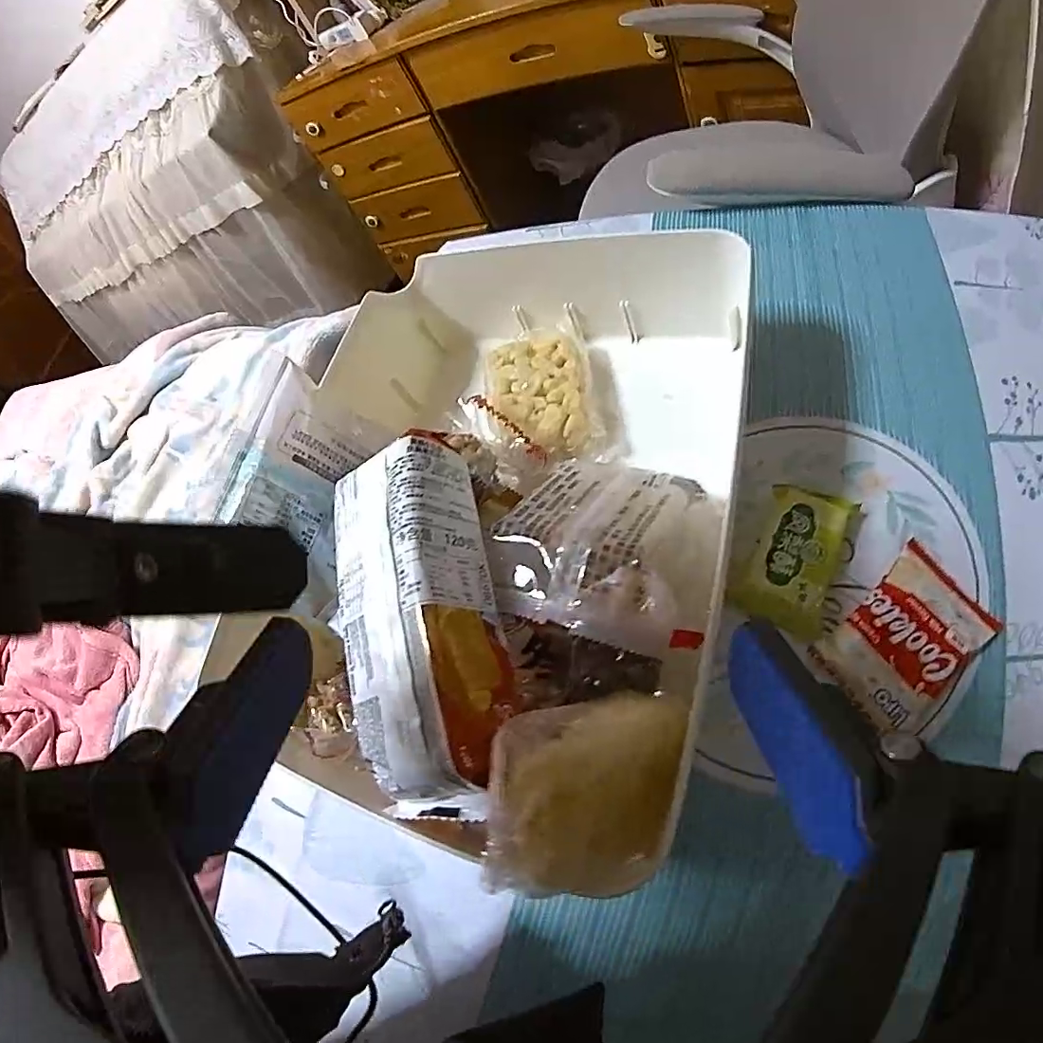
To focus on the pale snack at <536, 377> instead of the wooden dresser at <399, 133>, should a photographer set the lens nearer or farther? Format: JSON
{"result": "nearer"}
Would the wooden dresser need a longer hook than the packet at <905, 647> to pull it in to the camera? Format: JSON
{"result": "yes"}
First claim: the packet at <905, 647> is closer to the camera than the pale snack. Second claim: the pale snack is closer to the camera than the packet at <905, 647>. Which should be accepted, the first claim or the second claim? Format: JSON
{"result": "the first claim"}
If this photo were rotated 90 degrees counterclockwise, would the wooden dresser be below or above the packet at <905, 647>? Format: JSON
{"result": "below"}
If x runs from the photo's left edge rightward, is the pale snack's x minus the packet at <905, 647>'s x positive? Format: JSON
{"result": "no"}
